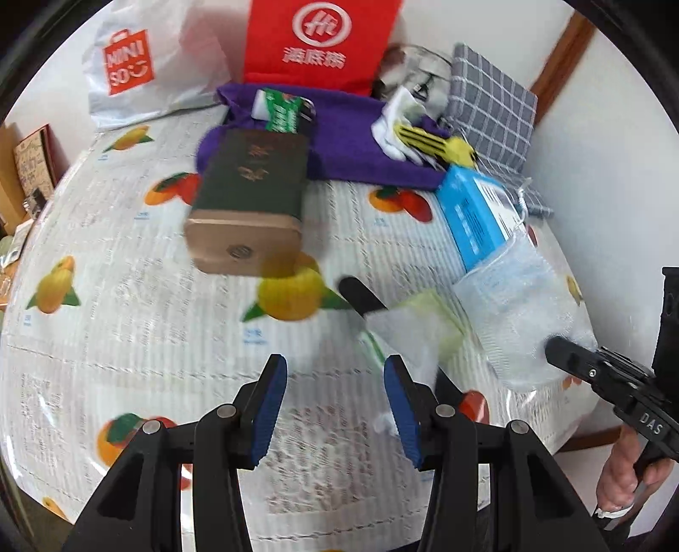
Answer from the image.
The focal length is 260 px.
Input: Which one is closer up, the point at (272, 307) or the purple towel seen at (351, 135)? Tell me briefly.
Output: The point at (272, 307) is closest.
Input: If I drew a straight line from the dark green box seen at (251, 191) to the purple towel seen at (351, 135), how long would it be? Use centimetres. Tell me briefly.
Output: Roughly 24.6 centimetres.
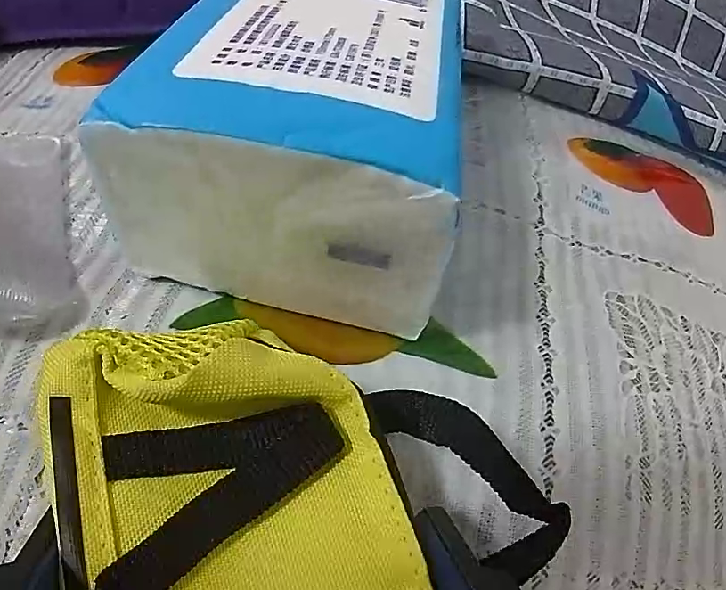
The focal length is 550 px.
Input: Which one is closer up, the point at (71, 438) or the point at (650, 96)? Tell me briefly.
Output: The point at (71, 438) is closest.
Input: If I drew a straight line from the point at (71, 438) to the yellow pouch seen at (236, 569), how long would it be? Use centimetres. Tell me briefly.
Output: Roughly 4.1 centimetres.
